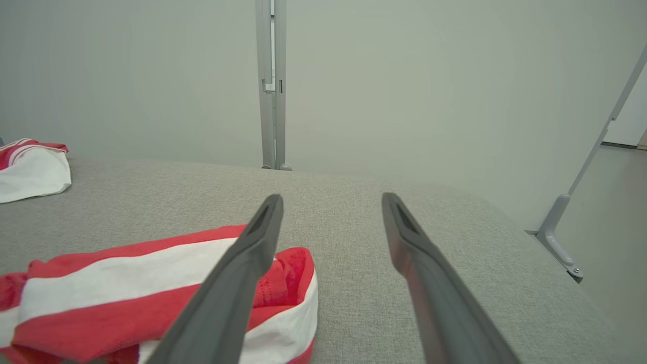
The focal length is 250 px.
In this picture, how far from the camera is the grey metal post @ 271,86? 67.7 cm
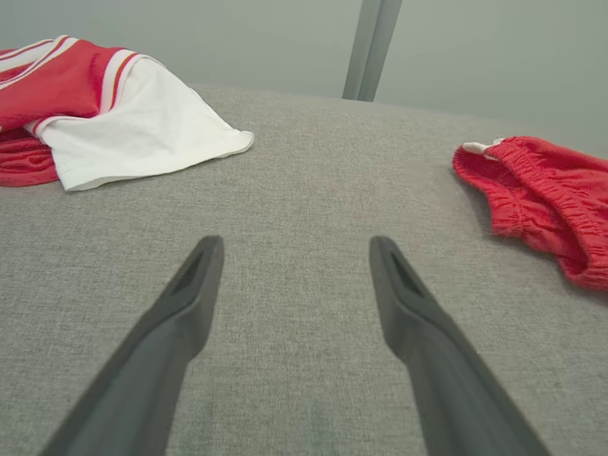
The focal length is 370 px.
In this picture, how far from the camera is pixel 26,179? 20.9 cm
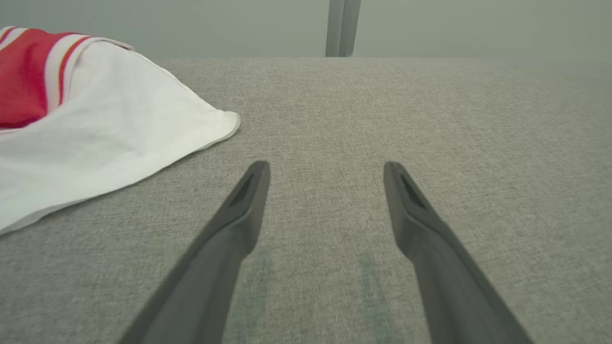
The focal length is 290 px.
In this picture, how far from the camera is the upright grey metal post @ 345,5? 52.9 cm
